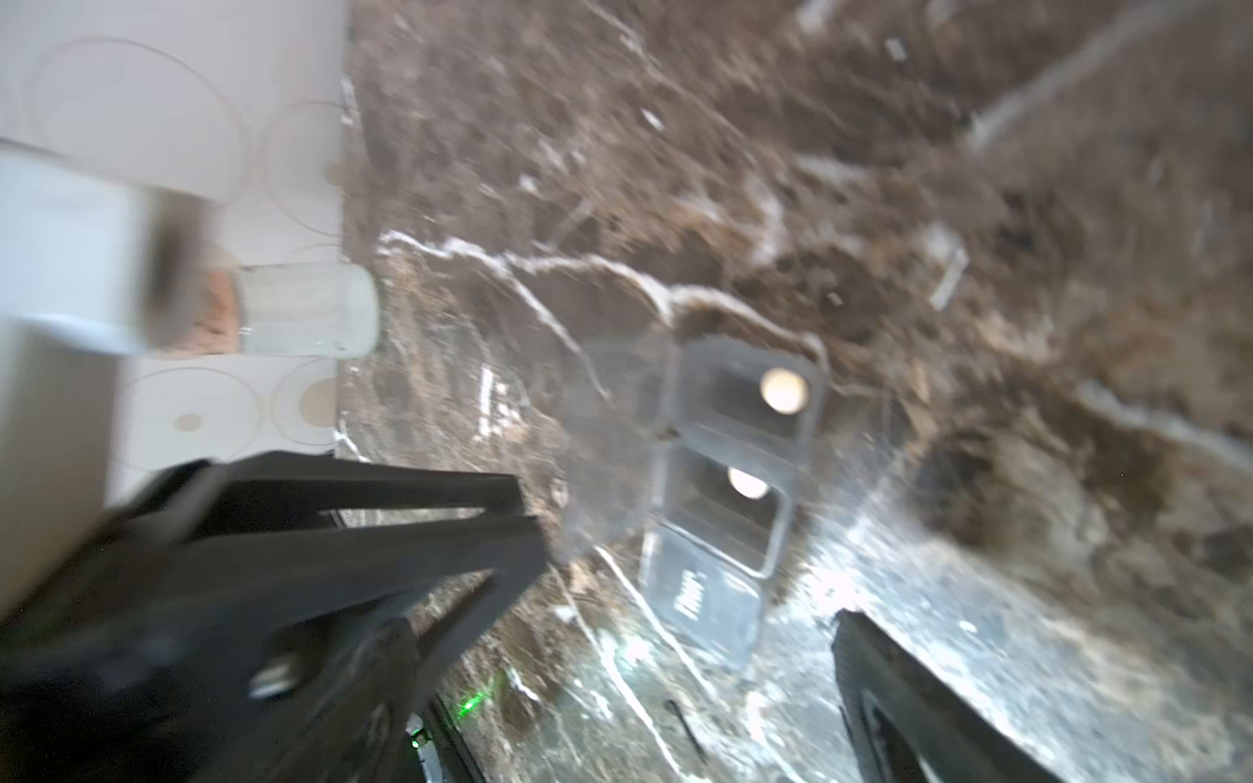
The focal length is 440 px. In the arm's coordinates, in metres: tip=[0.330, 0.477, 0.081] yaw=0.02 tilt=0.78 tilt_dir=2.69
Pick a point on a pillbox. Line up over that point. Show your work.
Pillbox: pixel (733, 474)
Spot straight below the gripper: (743, 546)
Error right in the picture ≈ -0.008 m
Error up in the picture ≈ 0.018 m
Picture right, in the arm's axes = (cos(yaw), sin(yaw)) = (cos(0.02), sin(0.02)) = (1.000, 0.020)
Picture up, in the arm's axes = (-sin(yaw), cos(yaw)) = (-0.020, 1.000)
Move = error right * picture right + error up * picture up = -0.008 * (1.000, 0.020) + 0.018 * (-0.020, 1.000) = (-0.008, 0.018) m
Target = tip + move = (0.330, 0.477) + (-0.008, 0.018) = (0.322, 0.495) m
Distance to move = sqrt((-0.008)^2 + 0.018^2) = 0.01970 m
Lined up before the move (within 0.02 m)? 0.01970 < 0.02, so yes
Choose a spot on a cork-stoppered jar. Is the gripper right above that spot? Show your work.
Cork-stoppered jar: pixel (297, 308)
Spot straight below the gripper: (743, 546)
Error right in the picture ≈ -0.292 m
Error up in the picture ≈ 0.072 m
Picture right, in the arm's axes = (cos(yaw), sin(yaw)) = (cos(0.02), sin(0.02)) = (1.000, 0.020)
Picture up, in the arm's axes = (-sin(yaw), cos(yaw)) = (-0.020, 1.000)
Move = error right * picture right + error up * picture up = -0.292 * (1.000, 0.020) + 0.072 * (-0.020, 1.000) = (-0.293, 0.066) m
Target = tip + move = (0.330, 0.477) + (-0.293, 0.066) = (0.037, 0.543) m
Distance to move = sqrt((-0.293)^2 + 0.066^2) = 0.300 m
Lined up (within 0.02 m)? 0.300 >= 0.02, so no
